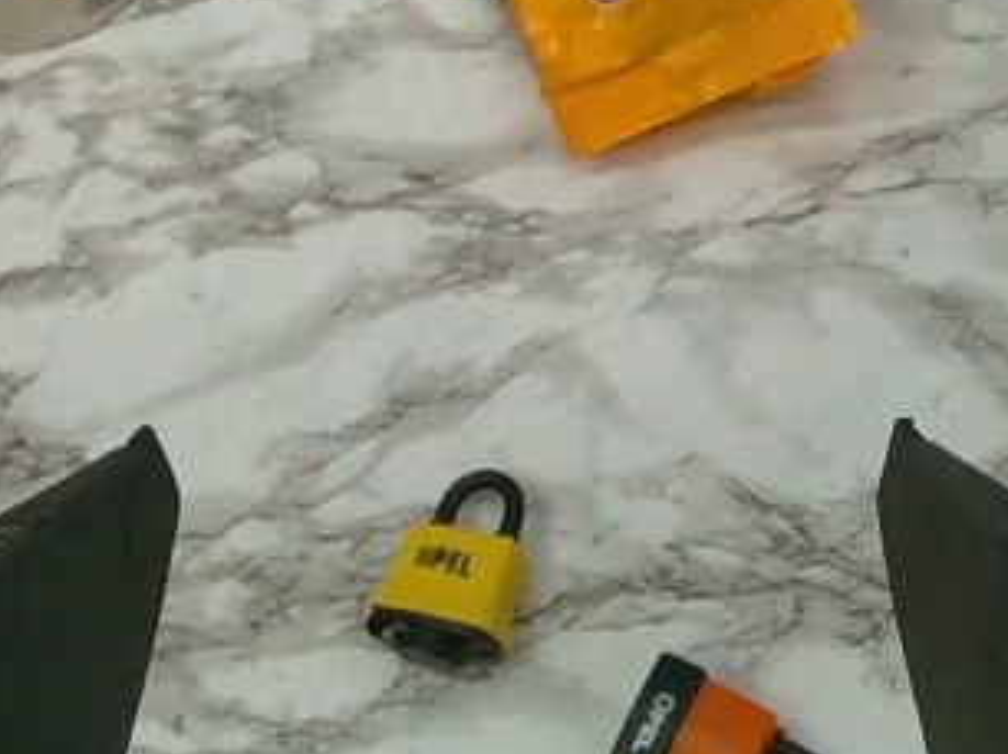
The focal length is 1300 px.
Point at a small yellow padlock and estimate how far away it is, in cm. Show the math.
Position in the image: (446, 604)
Opposite edges: (433, 667), (467, 476)
Size in pixels = sqrt((467 - 433)**2 + (667 - 476)**2) = 194 px
True size ~ 7.0 cm
Distance = focal length * true size / size in pixels = 1300 * 7.0 / 194 = 46.9 cm
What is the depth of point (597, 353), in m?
0.499
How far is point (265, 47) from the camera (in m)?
0.619
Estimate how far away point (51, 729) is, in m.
0.114
